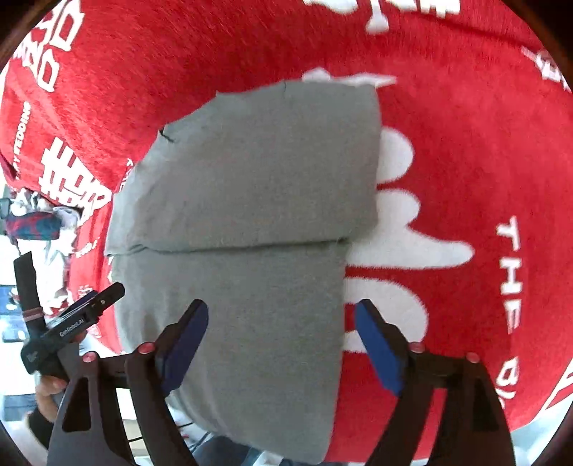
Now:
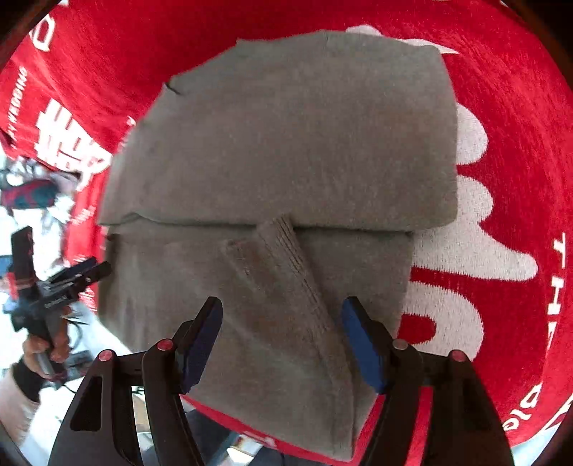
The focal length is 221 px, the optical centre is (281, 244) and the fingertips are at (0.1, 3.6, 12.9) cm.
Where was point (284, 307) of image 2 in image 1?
[257, 314]
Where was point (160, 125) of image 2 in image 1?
[157, 168]
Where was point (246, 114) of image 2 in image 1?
[223, 156]
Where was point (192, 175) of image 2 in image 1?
[184, 209]
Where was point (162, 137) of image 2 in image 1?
[159, 178]
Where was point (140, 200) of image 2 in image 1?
[144, 233]
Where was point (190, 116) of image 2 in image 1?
[181, 159]
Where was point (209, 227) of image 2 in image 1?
[198, 252]
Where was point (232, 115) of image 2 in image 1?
[213, 158]
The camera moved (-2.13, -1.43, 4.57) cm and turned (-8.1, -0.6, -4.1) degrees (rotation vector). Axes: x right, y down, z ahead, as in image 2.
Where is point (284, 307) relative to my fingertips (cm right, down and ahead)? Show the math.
Same point in image 1: (257, 314)
Lens distortion: small
With the camera's turn undone = (257, 314) rotated by (8.1, 0.6, 4.1) degrees = (256, 279)
Disparity in x = 256 − 284 = -28 px
Pixels from centre = 256 − 281 = -25 px
Depth = (focal length × move right − pixels from centre × move ahead) ÷ disparity = (221 × (-2.13) − (-25) × 4.57) ÷ (-28) = (-470.73 − (-114.25)) ÷ (-28) = -356.48 ÷ (-28) = 12.7 cm
Right of the camera ≈ 0.2 cm
Down from the camera ≈ 3.8 cm
From the fingertips = (right, down, depth) − fingertips = (0.2, 3.8, 12.7) − (0.1, 3.6, 12.9) = (0.1, 0.2, -0.2) cm
Between the fingers? yes
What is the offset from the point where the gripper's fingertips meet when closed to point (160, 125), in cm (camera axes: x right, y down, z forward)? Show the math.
Same point in image 1: (157, 168)
Lens distortion: too large to triangulate
Depth by eye ≈ 22.2 cm
Right of the camera ≈ -15.6 cm
Down from the camera ≈ -15.2 cm
From the fingertips = (right, down, depth) − fingertips = (-15.6, -15.2, 22.2) − (0.1, 3.6, 12.9) = (-15.7, -18.8, 9.3) cm
Between the fingers? no
